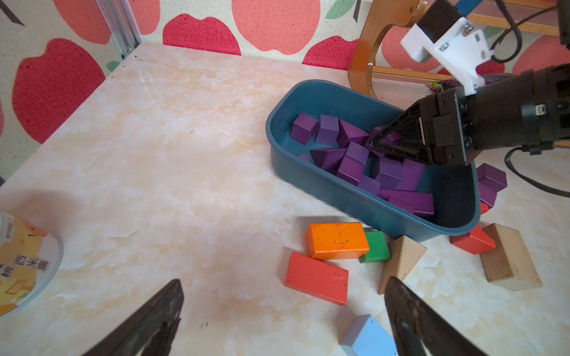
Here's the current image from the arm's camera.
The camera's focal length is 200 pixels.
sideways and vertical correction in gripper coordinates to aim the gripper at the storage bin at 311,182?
3.5 cm right, then 2.6 cm down
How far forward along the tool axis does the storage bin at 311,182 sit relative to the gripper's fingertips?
14.3 cm
